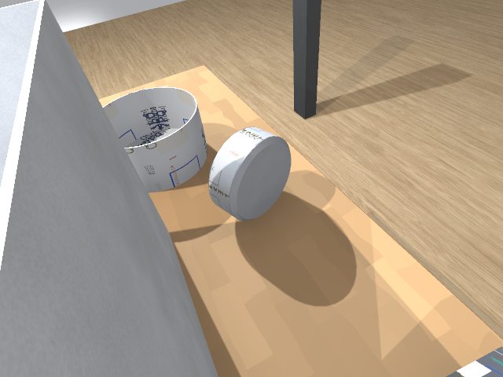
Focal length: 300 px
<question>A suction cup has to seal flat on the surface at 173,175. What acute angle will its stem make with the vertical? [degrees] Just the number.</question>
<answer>86</answer>
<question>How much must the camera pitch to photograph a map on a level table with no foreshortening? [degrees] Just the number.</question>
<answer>44</answer>
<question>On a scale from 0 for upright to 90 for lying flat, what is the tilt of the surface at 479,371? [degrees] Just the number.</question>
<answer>48</answer>
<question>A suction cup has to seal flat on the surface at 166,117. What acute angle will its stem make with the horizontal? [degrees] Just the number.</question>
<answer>3</answer>
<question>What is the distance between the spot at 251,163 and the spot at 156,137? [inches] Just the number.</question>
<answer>8.5</answer>
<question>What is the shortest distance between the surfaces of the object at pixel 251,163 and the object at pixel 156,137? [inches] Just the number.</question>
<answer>2.7</answer>
